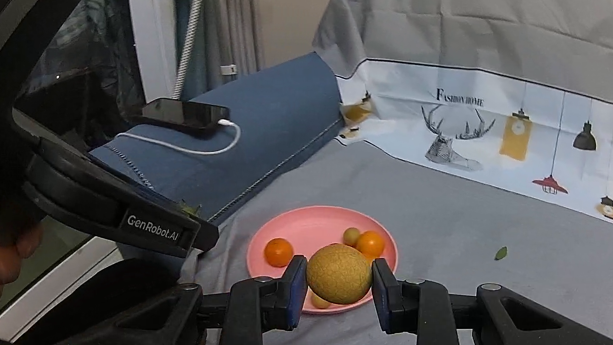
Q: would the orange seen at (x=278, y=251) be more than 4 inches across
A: no
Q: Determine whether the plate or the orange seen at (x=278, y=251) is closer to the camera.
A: the orange
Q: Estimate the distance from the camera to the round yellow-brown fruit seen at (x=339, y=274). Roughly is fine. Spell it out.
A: five inches
